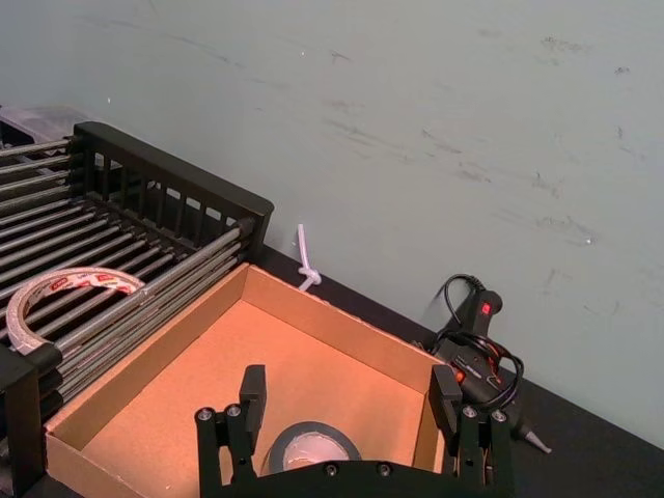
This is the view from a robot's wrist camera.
Estimate the distance between the camera and the silver tape at column 312, row 452. Measure in cm. Roughly is fine.

26 centimetres

Measure how much further back pixel column 29, row 39 is relative to pixel column 442, row 71. Measure in cm. Roughly is fine.

17 centimetres

Pixel column 568, row 119 is how far from the silver tape at column 312, row 452 in cm? Roughly is fine.

32 centimetres

What depth does the camera see pixel column 381, row 258 at in cm? Roughly is fine.

44 centimetres

Report the depth value at pixel column 619, row 397. Measure in cm. Roughly is fine.

40 centimetres

Identify whichever of pixel column 568, row 119 and pixel column 258, row 67 lies farther from the camera.

Pixel column 258, row 67

